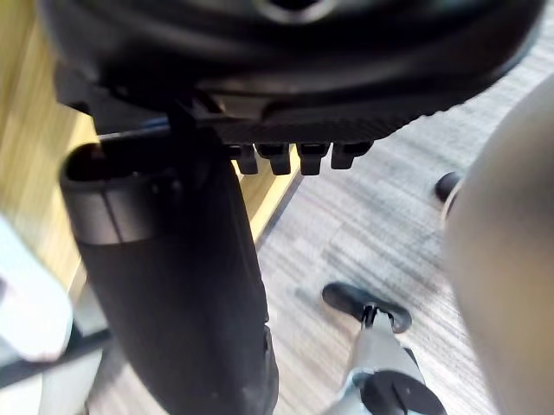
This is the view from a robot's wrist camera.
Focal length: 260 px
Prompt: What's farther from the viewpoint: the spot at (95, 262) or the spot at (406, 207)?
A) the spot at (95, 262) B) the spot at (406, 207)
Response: B)

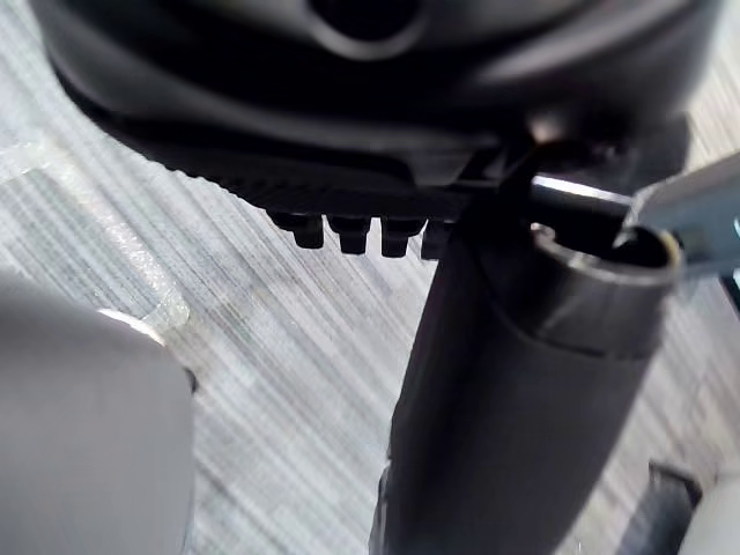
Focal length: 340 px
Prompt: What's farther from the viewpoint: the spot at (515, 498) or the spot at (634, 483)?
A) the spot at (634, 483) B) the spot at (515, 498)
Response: A)

